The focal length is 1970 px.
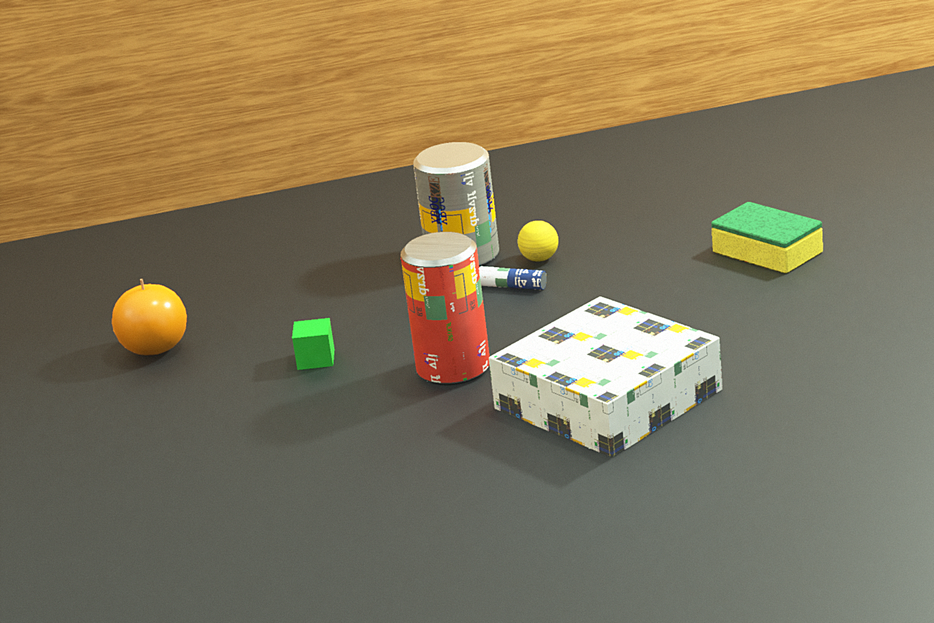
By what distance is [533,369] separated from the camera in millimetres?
1636

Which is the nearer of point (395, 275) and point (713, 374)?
point (713, 374)

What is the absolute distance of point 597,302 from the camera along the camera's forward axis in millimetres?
1734

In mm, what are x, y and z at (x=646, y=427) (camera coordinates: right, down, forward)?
(147, 95, 1614)

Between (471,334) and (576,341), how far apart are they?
9.8cm

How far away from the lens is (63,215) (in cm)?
216.5

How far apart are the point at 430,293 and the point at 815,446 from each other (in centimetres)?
35.2

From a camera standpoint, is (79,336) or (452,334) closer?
(452,334)

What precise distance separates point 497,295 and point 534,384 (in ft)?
0.87

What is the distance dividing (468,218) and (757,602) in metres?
0.63

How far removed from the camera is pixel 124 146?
2.15 m

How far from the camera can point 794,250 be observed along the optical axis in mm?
1856

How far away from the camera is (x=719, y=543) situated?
4.813 ft

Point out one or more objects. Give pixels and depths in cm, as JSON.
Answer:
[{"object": "battery", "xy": [513, 278], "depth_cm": 188.4}, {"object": "sponge", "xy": [767, 237], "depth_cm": 185.8}]

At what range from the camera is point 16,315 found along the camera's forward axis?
1963 mm

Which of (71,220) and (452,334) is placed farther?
(71,220)

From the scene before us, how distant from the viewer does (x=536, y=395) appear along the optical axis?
1.64m

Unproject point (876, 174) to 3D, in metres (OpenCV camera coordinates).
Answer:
(0.424, -0.142, 2.043)
